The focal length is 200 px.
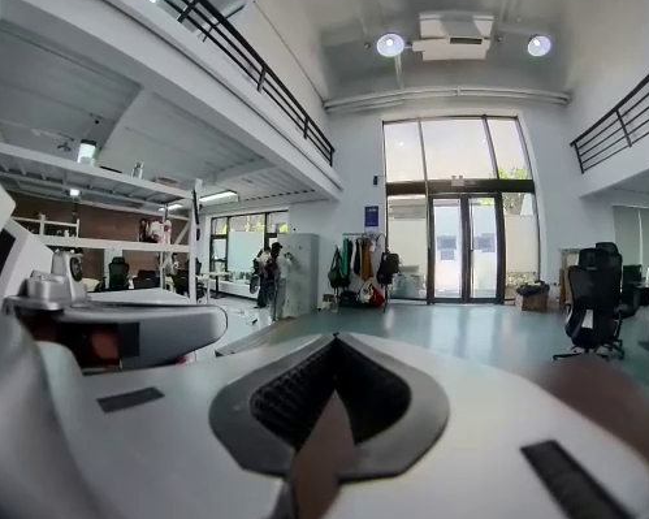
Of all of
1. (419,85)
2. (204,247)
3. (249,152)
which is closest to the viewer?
(249,152)

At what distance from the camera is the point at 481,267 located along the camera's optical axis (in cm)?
359.3

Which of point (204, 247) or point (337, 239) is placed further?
point (204, 247)

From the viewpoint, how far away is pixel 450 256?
3.865 meters

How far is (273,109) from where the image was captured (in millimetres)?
1956

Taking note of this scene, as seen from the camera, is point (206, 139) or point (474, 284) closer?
point (206, 139)

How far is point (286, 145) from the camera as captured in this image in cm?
239.4

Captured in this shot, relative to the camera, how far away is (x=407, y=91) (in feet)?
10.632

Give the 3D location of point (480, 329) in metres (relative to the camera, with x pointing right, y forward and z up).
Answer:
(2.328, 2.440, -1.123)

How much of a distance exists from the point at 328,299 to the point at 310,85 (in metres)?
4.854

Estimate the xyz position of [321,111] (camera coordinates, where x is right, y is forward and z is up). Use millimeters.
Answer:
(-95, 3953, 3550)

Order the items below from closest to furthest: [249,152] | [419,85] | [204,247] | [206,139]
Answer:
[206,139]
[249,152]
[419,85]
[204,247]

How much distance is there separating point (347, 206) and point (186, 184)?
3.546 metres

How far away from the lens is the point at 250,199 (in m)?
5.320

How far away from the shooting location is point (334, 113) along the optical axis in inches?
170.14

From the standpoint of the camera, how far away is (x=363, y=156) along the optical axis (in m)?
4.152

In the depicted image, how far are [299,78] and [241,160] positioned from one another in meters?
2.160

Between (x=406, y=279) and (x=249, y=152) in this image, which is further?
(x=406, y=279)

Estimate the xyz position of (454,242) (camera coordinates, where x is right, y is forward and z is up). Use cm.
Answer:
(285.2, 381.3, 32.1)

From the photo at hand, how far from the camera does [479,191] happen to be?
3.477 m

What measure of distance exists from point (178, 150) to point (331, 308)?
4087 millimetres

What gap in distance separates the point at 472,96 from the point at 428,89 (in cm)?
124.2

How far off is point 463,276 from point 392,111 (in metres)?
4.251
